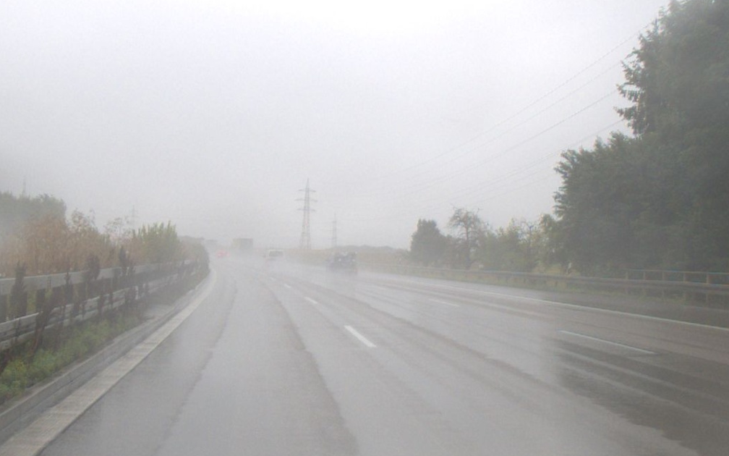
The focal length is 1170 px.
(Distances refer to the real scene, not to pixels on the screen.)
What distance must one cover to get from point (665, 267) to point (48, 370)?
40.1 meters

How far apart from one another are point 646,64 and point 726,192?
24.6 metres

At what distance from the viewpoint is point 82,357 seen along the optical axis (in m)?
15.5

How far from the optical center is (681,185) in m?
53.5

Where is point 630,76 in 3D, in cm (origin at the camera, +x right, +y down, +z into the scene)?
(1631, -887, 7316)

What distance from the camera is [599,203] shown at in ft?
190

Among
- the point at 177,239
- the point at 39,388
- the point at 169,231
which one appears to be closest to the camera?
the point at 39,388

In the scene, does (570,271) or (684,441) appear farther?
(570,271)

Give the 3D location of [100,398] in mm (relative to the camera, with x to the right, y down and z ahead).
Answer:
(-2820, 1731, 12286)

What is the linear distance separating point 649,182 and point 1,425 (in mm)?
48833

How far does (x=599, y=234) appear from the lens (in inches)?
2234

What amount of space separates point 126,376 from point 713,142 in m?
34.5

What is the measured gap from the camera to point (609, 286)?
49897 millimetres

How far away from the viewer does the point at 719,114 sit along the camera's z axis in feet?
155

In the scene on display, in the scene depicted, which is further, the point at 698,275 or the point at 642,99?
the point at 642,99

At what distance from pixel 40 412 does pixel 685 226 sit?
4135cm

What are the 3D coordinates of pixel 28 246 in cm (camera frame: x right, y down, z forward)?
(-627, 33, 2148)

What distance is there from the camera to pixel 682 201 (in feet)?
172

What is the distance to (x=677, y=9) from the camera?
1953 inches

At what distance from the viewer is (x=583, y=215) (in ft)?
191

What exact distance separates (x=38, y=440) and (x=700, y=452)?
17.6ft

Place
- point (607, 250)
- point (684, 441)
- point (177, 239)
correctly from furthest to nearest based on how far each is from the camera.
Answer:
point (607, 250)
point (177, 239)
point (684, 441)

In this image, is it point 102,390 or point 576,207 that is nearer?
point 102,390
